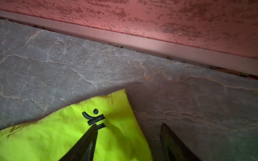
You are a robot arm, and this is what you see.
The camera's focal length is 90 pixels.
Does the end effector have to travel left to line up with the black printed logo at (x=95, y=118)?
yes
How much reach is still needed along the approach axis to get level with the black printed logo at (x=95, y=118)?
about 1.5 centimeters
